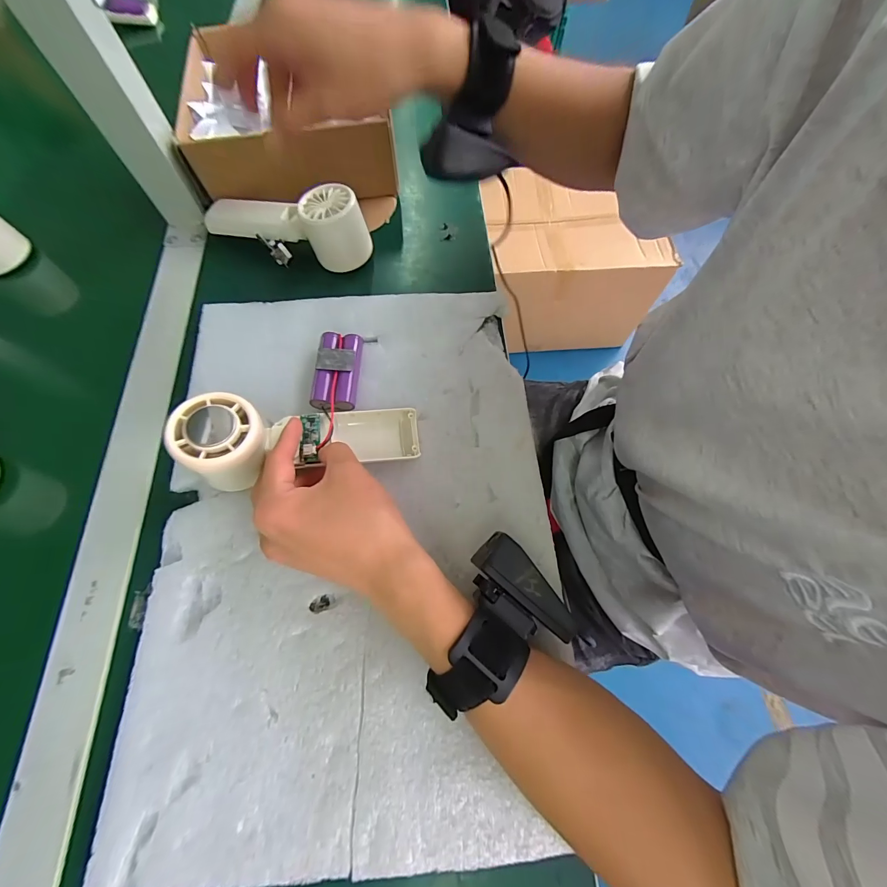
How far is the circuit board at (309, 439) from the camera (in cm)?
27.6
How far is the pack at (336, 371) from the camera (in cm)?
31.0
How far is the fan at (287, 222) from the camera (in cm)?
36.3
